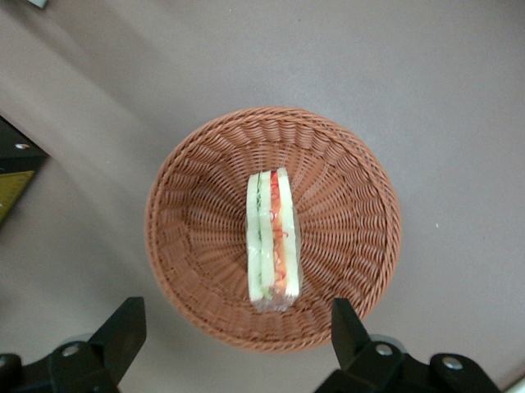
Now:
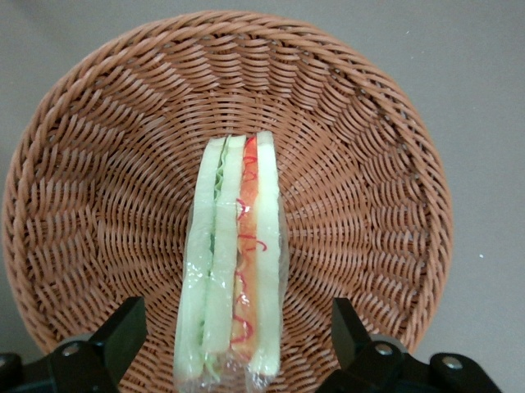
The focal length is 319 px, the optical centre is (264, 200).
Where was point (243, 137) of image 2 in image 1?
[269, 172]
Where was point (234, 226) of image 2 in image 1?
[270, 225]
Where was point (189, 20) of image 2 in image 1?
[232, 116]
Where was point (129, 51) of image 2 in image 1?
[202, 138]
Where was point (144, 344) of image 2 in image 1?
[225, 300]
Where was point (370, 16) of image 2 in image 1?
[339, 84]
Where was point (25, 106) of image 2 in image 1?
[141, 167]
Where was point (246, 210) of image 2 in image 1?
[275, 215]
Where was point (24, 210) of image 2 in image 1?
[156, 228]
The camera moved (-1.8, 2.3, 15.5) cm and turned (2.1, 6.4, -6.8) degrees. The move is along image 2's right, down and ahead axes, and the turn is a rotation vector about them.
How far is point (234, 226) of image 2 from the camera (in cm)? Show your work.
Match in image 1: (270, 225)
Lens distortion: small
Corrected for the turn = (270, 225) rotated by (-2.1, -6.4, 6.8) degrees = (231, 235)
Parallax in y = 235 - 226 = 9 px, too small to triangulate
Depth ~ 17.3 cm
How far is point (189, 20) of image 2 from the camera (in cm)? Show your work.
Match in image 1: (232, 116)
Lens distortion: small
Corrected for the turn = (232, 116) rotated by (-2.1, -6.4, 6.8) degrees = (206, 122)
Parallax in y = 122 - 20 = 102 px
Pixels from centre = 122 - 200 = -78 px
Depth = (focal length * move down - pixels from centre * move ahead) / parallax = (319 * 2.3 - (-78) * 15.5) / 102 = (733.7 - (-1209)) / 102 = 1942.7 / 102 = 19.0 cm
